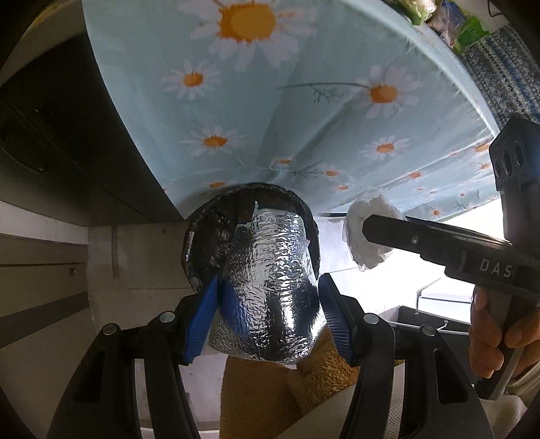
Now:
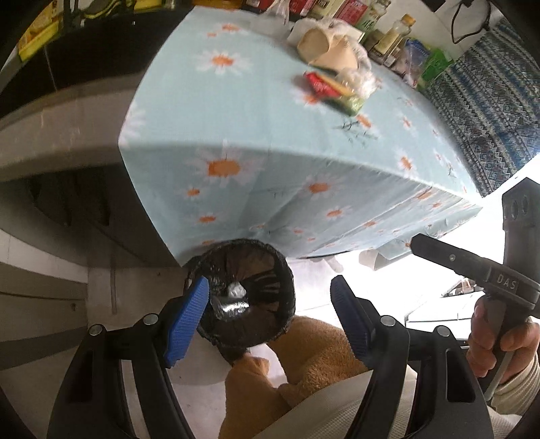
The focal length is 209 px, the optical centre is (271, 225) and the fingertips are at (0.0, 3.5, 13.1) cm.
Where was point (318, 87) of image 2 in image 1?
out of view
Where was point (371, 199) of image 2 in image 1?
[432, 135]
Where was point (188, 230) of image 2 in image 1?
[188, 161]
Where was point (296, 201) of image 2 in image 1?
[345, 116]
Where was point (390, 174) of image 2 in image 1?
[466, 99]
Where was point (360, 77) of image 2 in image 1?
out of view
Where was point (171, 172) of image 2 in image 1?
[158, 34]
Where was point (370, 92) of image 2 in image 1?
[430, 10]
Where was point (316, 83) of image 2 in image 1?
out of view
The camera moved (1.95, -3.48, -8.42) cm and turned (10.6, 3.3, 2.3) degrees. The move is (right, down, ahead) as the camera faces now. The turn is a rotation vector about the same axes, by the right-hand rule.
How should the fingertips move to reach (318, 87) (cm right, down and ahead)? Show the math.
In image 1: out of view, so can't triangulate
Estimated depth: about 17.7 cm
Right of the camera: about 4.8 cm
Down from the camera: about -14.2 cm
Offset = (right, down, depth) - fingertips = (4.8, -14.2, 17.7) - (0.0, 3.5, 13.1) = (4.8, -17.7, 4.6) cm
Between the fingers? no
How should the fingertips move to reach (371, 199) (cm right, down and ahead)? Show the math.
In image 1: (432, 135)
Lens distortion: too large to triangulate
Estimated depth: about 26.3 cm
Right of the camera: about 13.8 cm
Down from the camera: about -3.6 cm
Offset = (right, down, depth) - fingertips = (13.8, -3.6, 26.3) - (0.0, 3.5, 13.1) = (13.8, -7.1, 13.2) cm
Between the fingers? no
